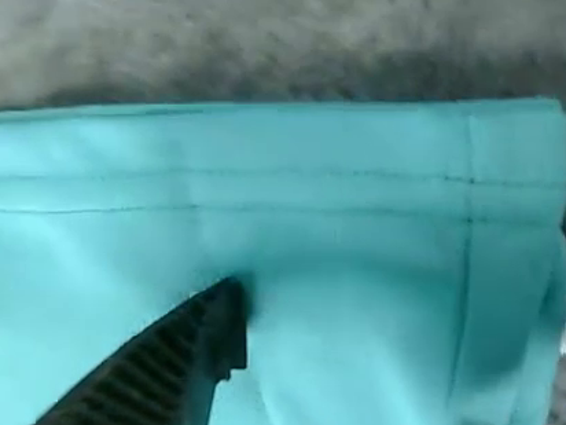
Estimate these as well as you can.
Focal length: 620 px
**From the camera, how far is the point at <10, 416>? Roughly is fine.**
15 centimeters

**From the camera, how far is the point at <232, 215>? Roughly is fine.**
13 centimeters

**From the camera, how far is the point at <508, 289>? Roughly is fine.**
11 centimeters

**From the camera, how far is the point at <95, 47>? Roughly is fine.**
15 centimeters

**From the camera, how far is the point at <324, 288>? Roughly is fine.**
12 centimeters

